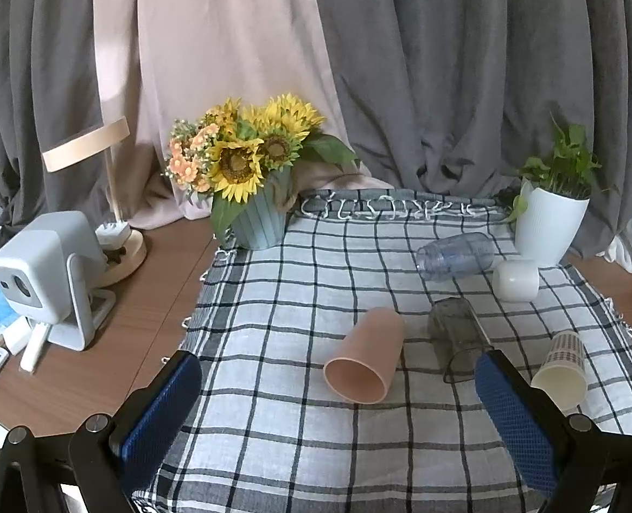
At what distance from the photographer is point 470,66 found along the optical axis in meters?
0.493

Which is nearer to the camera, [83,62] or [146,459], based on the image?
[146,459]

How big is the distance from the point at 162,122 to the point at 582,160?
785 mm

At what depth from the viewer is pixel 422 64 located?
0.514m

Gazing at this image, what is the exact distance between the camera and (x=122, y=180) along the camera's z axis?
27.12 inches

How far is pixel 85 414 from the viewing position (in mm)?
337

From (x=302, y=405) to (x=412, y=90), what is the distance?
55.9cm

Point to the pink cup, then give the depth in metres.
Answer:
[366,359], 0.328 metres

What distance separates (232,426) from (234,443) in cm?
2.2

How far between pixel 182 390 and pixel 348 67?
638 millimetres

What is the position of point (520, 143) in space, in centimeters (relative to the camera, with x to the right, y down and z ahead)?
(44.2, -24.9, 59.9)

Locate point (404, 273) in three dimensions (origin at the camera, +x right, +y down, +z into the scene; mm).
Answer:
(149, 29, 549)

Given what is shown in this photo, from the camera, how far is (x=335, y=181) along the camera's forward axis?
72.5cm

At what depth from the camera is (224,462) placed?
29.8cm

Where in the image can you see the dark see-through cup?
(456,338)

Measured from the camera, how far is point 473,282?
51.9 cm

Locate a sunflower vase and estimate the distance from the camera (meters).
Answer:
[258,216], 0.580 meters

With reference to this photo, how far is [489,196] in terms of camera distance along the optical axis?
2.216 ft

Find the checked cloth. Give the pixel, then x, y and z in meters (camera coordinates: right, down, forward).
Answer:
[320, 454], at (0.002, 0.208, 0.306)

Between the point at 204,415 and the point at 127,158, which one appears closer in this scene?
the point at 204,415

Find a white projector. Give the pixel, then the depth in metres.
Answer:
(52, 278), 0.359 metres

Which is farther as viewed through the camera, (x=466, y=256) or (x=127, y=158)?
(x=127, y=158)
